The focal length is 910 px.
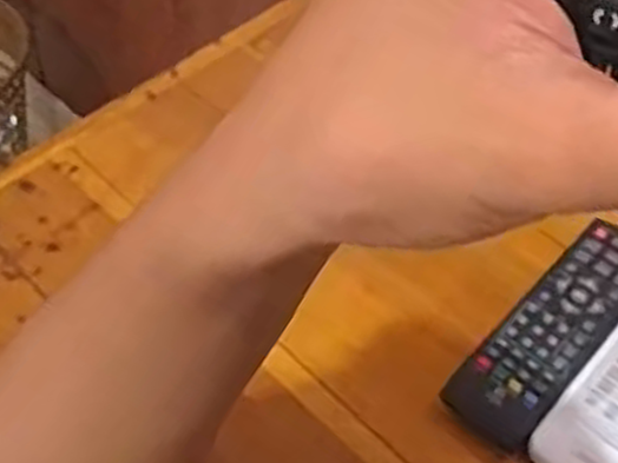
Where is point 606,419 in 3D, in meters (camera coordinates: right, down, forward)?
(0.139, 0.086, 0.440)

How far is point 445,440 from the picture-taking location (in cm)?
45.3

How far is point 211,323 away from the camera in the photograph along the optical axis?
0.24 metres

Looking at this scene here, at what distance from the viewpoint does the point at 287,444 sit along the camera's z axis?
1.461ft

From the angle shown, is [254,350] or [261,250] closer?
[261,250]

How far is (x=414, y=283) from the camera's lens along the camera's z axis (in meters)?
0.52

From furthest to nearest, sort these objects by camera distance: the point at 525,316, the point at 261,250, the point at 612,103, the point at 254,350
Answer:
the point at 525,316, the point at 254,350, the point at 261,250, the point at 612,103

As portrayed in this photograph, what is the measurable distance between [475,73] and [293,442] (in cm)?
31.4

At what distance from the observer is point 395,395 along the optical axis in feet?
1.52

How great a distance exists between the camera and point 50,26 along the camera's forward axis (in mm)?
1560

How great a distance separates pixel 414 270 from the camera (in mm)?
524

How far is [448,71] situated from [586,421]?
0.32m

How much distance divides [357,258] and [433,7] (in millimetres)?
358

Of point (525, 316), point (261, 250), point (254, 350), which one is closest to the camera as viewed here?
point (261, 250)

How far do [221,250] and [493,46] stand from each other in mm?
82

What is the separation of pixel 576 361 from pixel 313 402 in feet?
0.43

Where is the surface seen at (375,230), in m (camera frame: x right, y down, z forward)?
(0.013, -0.001, 0.183)

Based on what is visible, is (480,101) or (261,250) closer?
(480,101)

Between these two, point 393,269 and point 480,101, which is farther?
point 393,269

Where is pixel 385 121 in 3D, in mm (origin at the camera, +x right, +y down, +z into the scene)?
(14, -21, 169)

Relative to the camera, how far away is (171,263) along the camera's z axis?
227mm

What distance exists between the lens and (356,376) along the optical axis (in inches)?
18.54

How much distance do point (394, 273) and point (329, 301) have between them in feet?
0.14
